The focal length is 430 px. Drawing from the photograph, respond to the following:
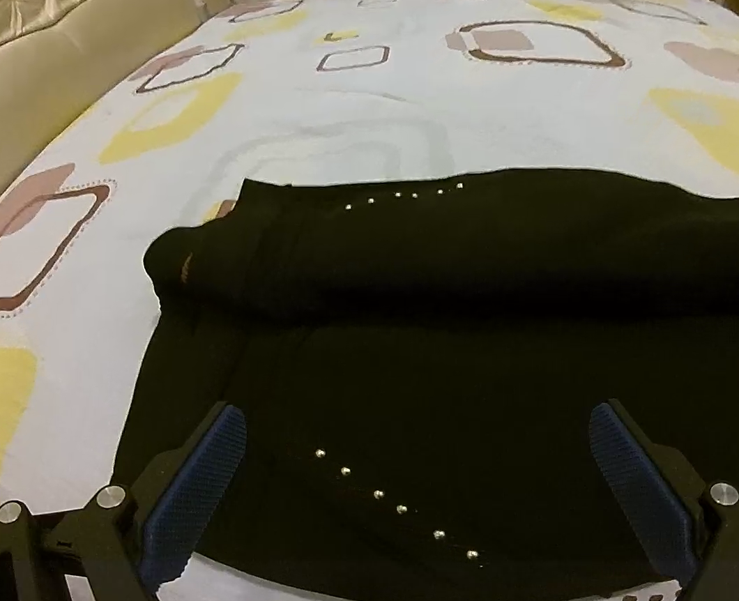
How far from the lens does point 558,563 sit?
131 millimetres

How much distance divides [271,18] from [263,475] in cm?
119.5

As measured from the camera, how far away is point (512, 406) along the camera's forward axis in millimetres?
179

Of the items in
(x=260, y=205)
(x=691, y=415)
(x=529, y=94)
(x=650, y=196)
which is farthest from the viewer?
(x=529, y=94)

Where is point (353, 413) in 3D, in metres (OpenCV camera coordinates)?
(-0.008, 0.052, 0.193)

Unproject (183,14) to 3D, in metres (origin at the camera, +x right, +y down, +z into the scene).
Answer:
(-0.632, -0.898, 1.062)

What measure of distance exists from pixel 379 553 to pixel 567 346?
129 mm

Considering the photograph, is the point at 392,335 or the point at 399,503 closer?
the point at 399,503

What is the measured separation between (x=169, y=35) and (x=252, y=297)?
1242 millimetres

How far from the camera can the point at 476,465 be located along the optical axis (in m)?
0.166

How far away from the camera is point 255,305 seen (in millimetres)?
234

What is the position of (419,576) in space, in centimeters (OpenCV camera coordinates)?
(1.6, 10.8, 14.1)

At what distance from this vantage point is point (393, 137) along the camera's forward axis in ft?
1.224

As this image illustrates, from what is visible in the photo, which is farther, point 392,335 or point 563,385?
point 392,335

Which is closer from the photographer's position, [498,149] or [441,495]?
[441,495]

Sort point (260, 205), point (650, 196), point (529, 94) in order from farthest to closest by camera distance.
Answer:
point (529, 94) > point (260, 205) > point (650, 196)

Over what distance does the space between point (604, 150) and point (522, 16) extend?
0.534m

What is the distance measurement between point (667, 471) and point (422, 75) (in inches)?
20.01

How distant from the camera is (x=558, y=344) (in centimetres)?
19.4

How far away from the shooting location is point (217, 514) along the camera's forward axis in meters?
0.171

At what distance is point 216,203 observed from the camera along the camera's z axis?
0.356m

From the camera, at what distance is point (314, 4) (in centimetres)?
104.8

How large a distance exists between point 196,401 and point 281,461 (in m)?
0.063
